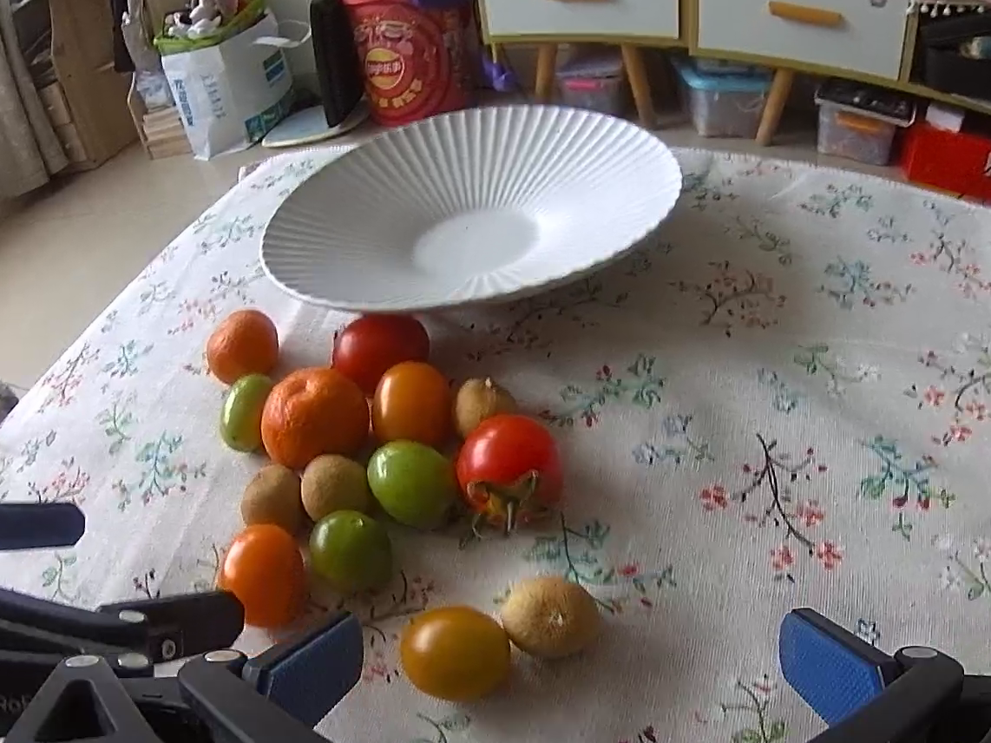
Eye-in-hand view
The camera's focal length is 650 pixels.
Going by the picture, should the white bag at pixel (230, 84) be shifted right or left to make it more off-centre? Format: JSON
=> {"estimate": "left"}
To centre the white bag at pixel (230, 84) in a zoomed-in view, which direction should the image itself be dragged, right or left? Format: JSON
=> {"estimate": "right"}
